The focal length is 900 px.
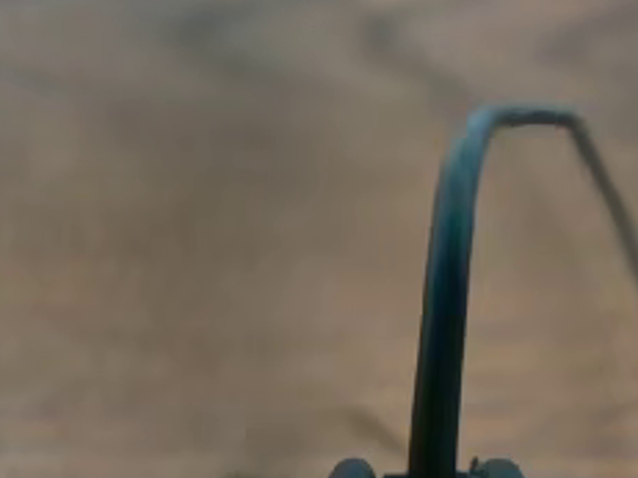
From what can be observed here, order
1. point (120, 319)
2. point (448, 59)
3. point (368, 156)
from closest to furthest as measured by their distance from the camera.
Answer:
point (120, 319), point (368, 156), point (448, 59)

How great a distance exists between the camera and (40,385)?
370mm

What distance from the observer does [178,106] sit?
16.63 inches

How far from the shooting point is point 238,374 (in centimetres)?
38.5

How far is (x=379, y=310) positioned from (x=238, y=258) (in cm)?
6.7

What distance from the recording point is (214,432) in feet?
1.232

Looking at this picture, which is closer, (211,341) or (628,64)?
(211,341)

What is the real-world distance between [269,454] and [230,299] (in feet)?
0.221

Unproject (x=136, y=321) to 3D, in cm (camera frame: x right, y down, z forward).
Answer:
(-7.4, 3.4, 38.5)

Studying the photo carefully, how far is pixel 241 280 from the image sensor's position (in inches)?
15.75

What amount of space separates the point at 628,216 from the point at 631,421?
105mm

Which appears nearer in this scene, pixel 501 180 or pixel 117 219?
pixel 117 219

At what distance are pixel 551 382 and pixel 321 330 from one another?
0.110 m

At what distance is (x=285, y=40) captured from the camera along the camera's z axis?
447 mm

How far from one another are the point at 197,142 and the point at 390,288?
11.1 centimetres

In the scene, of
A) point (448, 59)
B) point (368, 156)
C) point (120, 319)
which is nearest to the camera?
point (120, 319)

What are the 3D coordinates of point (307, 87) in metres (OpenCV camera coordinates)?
(-0.004, -0.074, 0.440)

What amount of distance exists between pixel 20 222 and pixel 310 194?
124mm

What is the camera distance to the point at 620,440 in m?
0.407

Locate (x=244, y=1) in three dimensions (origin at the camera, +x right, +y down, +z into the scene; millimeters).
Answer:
(-36, -119, 449)

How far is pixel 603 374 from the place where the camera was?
1.368 feet

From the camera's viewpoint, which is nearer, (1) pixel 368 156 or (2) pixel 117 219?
(2) pixel 117 219

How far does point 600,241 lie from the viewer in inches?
17.41
